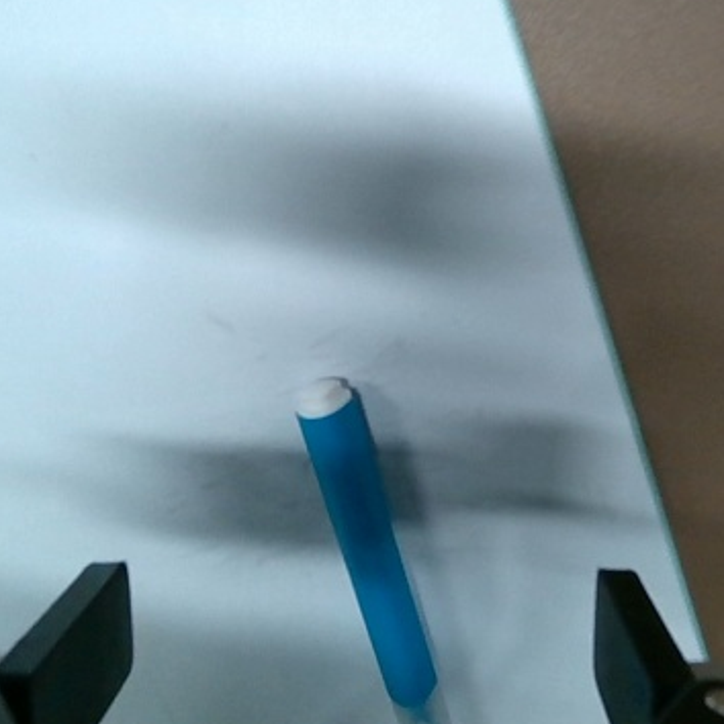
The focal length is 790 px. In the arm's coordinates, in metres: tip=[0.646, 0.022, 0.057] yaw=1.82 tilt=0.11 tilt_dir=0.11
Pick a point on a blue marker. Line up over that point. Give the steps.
Blue marker: at (332, 424)
Spot straight below the gripper: (383, 477)
Gap right in the image: about -0.013 m
Gap up in the image: about 0.018 m
Image right, in the arm's axes = (cos(yaw), sin(yaw)) = (cos(1.82), sin(1.82)) = (-0.247, 0.969)
Image up, in the arm's axes = (-sin(yaw), cos(yaw)) = (-0.969, -0.247)
Move = gap right * image right + gap up * image up = -0.013 * (-0.247, 0.969) + 0.018 * (-0.969, -0.247) = (-0.014, -0.017) m
Goal = tip + move = (0.646, 0.022) + (-0.014, -0.017) = (0.632, 0.005) m
Distance to move = sqrt((-0.014)^2 + (-0.017)^2) = 0.022 m
Lined up before moving (within 0.02 m)? 0.022 >= 0.02, so no
